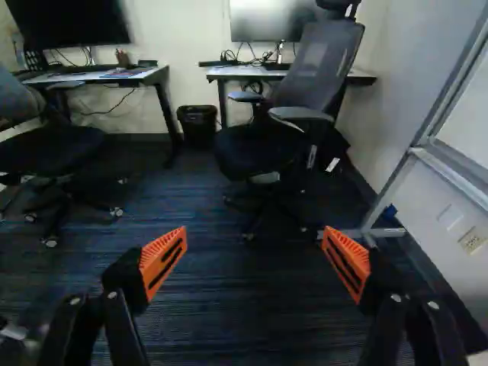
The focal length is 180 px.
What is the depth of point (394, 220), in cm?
117.5
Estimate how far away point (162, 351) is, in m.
0.731
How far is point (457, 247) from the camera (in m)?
0.807
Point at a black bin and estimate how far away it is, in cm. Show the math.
Location: (197, 124)
Endpoints: (197, 105), (197, 148)
Size in pixels = 148 - 105 = 43 px
True size: about 42.8 cm
Distance from the camera = focal length * true size / size in pixels = 180 * 42.8 / 43 = 179.2 cm
